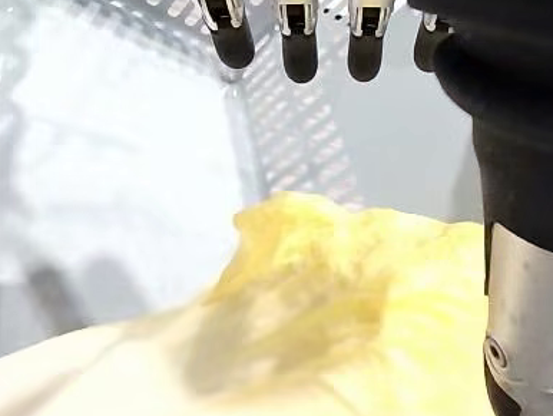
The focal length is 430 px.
From where the camera stands, is the surface at <516, 330> or the surface at <169, 105> closer?
The nearer one is the surface at <516, 330>.
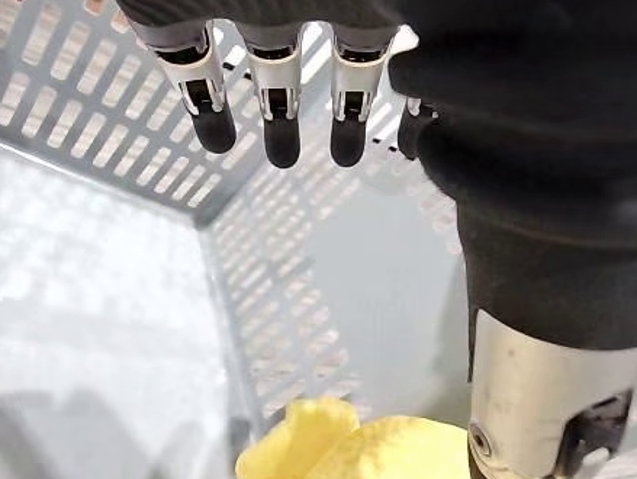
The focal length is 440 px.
From where the camera stands, is the surface at <222, 186> or the surface at <496, 401> closer?
The nearer one is the surface at <496, 401>.
